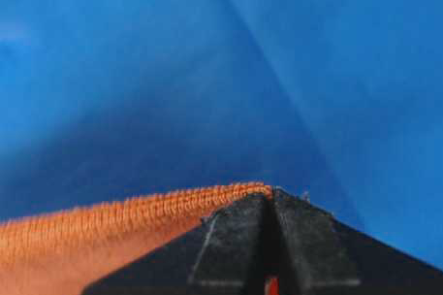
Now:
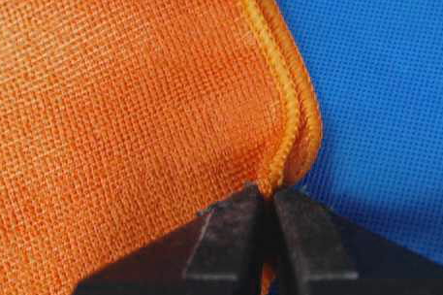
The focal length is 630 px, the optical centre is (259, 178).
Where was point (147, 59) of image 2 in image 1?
hidden
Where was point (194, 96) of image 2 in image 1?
hidden
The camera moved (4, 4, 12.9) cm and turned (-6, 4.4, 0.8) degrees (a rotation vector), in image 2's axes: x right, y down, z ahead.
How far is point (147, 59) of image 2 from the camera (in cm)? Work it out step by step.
In image 1: hidden, so can't triangulate
Estimated depth ≈ 17.1 cm
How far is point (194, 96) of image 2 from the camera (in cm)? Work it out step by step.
In image 1: hidden, so can't triangulate
Estimated depth ≈ 17.1 cm
